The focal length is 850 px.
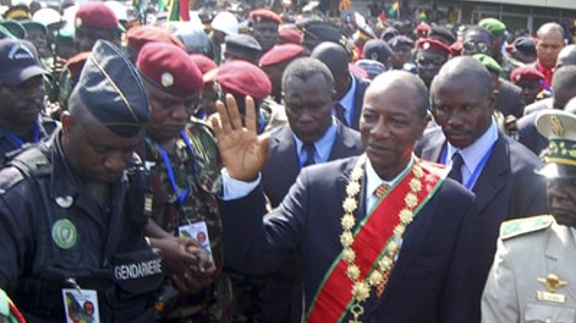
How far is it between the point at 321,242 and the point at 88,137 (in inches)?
38.3

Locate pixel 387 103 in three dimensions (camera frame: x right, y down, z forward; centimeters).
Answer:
(39, -23, 333)

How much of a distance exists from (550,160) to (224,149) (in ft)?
4.05

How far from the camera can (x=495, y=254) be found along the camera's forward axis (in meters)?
3.30

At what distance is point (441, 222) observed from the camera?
10.8ft

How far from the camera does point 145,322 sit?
332cm

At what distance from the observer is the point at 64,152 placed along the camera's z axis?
329cm

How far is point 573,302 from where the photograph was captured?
9.65 ft

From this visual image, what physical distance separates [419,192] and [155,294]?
43.5 inches

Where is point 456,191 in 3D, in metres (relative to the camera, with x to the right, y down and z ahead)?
(0.67, 0.12, 3.35)

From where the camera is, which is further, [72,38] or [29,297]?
[72,38]

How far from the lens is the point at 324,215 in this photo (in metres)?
3.45

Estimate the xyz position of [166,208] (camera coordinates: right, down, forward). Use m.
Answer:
(-0.54, 0.21, 3.94)

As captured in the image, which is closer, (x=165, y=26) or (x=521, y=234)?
(x=521, y=234)

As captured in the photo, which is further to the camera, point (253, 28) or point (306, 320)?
point (253, 28)

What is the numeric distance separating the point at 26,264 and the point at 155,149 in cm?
103

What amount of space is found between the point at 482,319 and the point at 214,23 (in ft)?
28.9

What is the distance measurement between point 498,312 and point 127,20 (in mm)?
9791

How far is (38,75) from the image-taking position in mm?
4577

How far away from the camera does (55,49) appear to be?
891cm

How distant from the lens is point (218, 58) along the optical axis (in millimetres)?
11081
